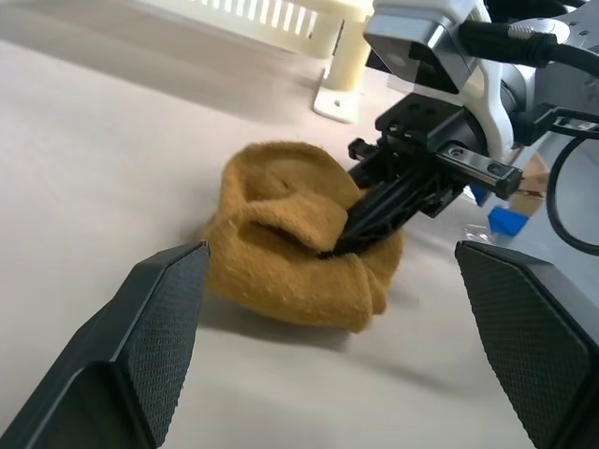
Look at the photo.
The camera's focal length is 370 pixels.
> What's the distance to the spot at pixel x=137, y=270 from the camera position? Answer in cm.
7.6cm.
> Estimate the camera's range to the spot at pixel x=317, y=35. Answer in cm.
28.4cm.
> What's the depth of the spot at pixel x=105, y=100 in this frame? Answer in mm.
268mm.
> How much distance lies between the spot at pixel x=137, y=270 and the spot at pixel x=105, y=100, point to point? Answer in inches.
9.6in.
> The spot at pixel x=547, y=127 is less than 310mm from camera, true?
Yes.
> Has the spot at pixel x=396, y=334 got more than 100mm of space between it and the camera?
Yes.
